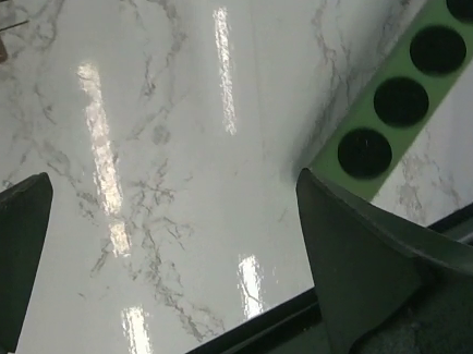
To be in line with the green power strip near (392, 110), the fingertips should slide 16.3 cm right.
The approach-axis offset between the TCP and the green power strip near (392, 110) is 13.2 cm.
